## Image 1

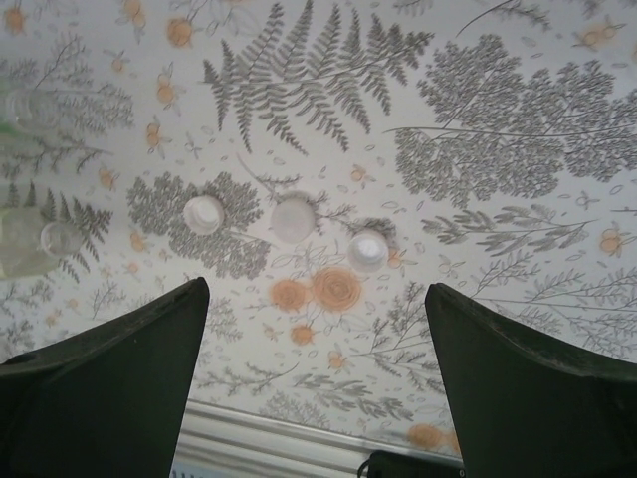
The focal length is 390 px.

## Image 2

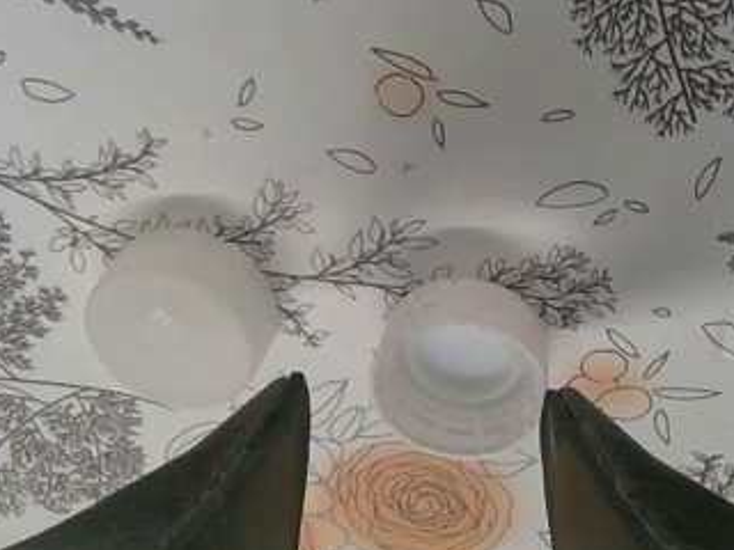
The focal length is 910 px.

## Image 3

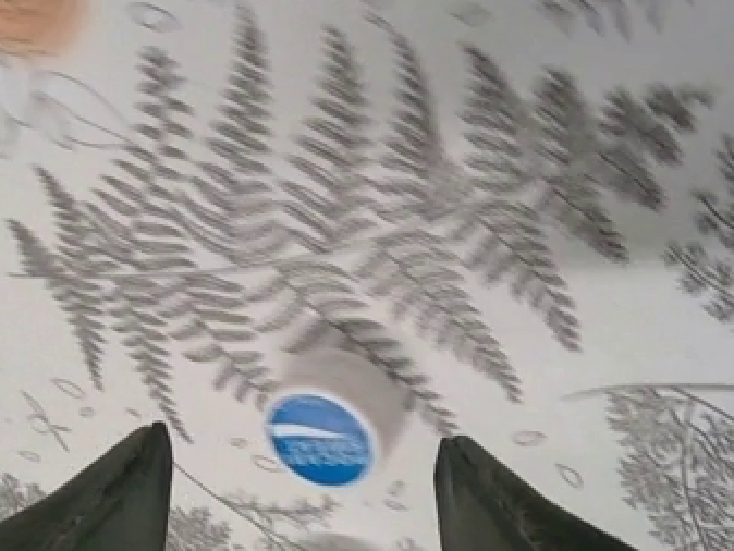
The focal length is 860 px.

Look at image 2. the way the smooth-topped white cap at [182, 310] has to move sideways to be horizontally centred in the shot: right.
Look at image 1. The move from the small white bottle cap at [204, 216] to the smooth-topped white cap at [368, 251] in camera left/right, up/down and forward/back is 0.128 metres right, 0.027 metres down and 0.032 metres back.
